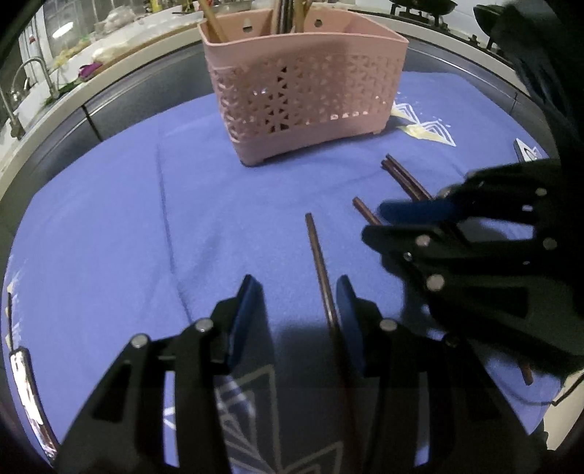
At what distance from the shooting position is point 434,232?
97mm

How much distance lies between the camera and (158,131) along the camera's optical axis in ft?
0.760

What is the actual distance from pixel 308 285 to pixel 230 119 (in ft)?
0.402

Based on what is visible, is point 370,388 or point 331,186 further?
point 331,186

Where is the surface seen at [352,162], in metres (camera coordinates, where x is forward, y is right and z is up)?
(0.182, 0.048, 0.058)

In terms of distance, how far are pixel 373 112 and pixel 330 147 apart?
0.055 meters

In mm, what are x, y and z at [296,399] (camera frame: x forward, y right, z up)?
(95, 0, -90)

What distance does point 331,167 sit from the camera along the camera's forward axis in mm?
179

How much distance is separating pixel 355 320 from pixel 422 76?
0.528 meters

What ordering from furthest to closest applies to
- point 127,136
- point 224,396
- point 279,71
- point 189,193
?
point 127,136, point 189,193, point 279,71, point 224,396

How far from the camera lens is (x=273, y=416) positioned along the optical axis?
0.293 feet

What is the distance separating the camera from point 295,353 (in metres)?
0.108

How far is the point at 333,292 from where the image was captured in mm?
126

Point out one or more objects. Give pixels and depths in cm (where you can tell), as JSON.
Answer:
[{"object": "blue cloth", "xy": [146, 219], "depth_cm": 15.4}, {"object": "pink perforated utensil basket", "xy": [307, 91], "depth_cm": 14.1}, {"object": "sink tap", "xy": [50, 78]}]

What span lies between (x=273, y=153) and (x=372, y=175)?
8.4cm

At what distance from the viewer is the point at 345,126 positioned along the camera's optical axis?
183 millimetres

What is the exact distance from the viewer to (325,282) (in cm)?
12.8

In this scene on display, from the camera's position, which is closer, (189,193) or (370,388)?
(370,388)
